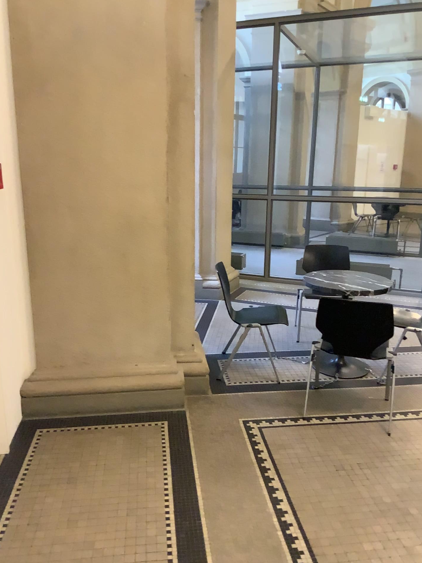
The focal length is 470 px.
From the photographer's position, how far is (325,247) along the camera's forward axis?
15.0 feet

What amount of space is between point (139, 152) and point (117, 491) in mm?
1839

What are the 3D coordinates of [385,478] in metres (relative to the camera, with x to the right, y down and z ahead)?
(0.89, 1.00, 2.41)

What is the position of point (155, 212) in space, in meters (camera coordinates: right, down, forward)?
(-0.34, -0.42, 2.86)

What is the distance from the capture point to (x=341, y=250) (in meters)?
4.53

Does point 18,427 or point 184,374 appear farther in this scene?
point 184,374

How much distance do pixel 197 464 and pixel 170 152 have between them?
71.5 inches

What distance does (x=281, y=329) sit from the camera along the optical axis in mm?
4431

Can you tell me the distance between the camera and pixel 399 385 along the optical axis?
318cm

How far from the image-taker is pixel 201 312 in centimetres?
485

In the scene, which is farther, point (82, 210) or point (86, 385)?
point (86, 385)

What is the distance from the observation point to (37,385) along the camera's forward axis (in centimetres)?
297

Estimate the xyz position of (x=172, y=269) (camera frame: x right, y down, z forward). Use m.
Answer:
(-0.25, -0.08, 3.11)

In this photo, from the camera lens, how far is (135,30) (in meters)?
2.60

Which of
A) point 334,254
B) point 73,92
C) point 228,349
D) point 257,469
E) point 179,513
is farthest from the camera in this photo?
point 334,254

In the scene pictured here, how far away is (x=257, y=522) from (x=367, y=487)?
62 centimetres

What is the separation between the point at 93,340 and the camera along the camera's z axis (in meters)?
3.01

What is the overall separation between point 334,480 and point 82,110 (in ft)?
7.94

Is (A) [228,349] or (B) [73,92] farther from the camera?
(A) [228,349]

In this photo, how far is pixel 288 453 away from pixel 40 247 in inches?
73.6

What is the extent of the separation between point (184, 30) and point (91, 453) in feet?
8.21

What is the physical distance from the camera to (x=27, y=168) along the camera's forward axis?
8.88 feet

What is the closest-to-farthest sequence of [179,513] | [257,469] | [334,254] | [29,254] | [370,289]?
1. [179,513]
2. [257,469]
3. [29,254]
4. [370,289]
5. [334,254]
